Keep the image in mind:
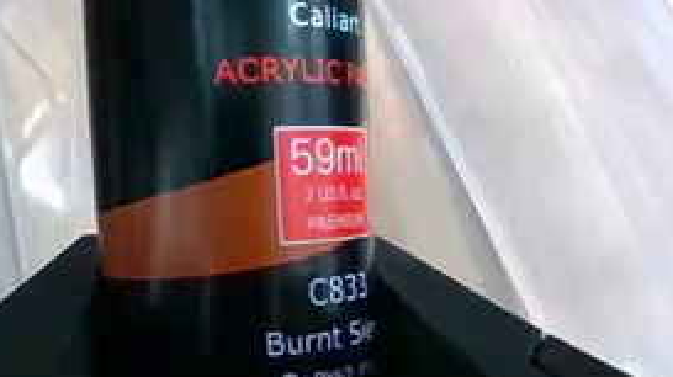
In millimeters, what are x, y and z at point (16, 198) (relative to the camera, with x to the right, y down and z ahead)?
(-86, 3, 205)

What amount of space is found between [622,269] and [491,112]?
2.05 inches

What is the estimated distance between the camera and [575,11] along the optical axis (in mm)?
256

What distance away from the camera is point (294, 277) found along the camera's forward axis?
0.085m

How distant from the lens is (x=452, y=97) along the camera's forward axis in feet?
0.773

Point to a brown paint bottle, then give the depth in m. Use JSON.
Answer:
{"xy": [230, 173], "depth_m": 0.083}

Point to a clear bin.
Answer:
(565, 25)

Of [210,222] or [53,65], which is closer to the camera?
[210,222]

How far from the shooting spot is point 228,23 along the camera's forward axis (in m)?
0.083

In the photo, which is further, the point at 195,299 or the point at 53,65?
the point at 53,65

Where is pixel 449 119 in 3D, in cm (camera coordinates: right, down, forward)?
(3.0, -1.9, 23.2)

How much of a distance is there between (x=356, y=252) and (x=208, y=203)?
18 millimetres

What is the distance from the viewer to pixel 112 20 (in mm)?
86

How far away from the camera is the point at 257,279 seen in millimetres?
84

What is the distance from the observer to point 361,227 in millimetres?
93

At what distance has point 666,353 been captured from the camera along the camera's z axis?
20.8 cm

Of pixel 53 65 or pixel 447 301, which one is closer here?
pixel 447 301

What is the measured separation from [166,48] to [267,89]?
12 mm
